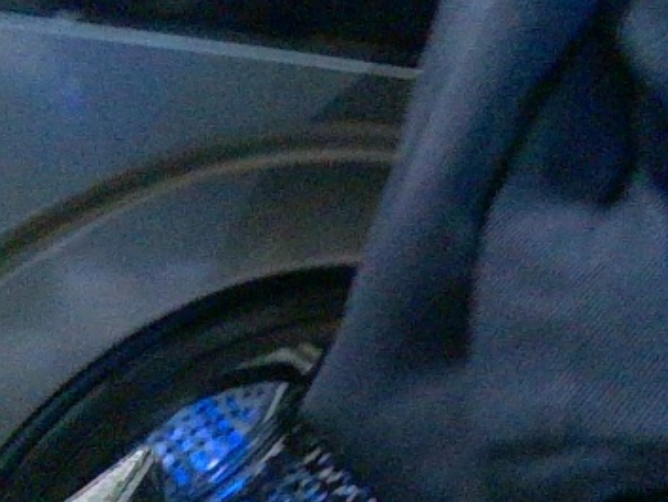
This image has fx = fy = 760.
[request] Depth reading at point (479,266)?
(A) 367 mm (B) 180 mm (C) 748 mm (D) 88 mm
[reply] (B)
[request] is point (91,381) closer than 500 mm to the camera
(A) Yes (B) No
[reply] (A)
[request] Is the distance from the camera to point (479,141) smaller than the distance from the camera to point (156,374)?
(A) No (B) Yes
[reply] (B)
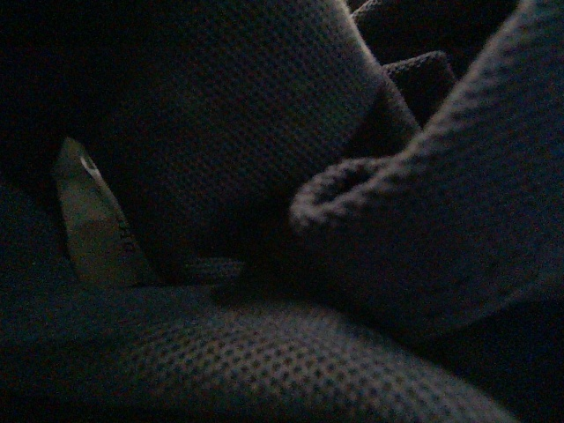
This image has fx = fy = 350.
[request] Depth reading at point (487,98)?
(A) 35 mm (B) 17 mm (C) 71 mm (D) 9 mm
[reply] (C)
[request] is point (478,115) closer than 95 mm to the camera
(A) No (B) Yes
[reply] (B)
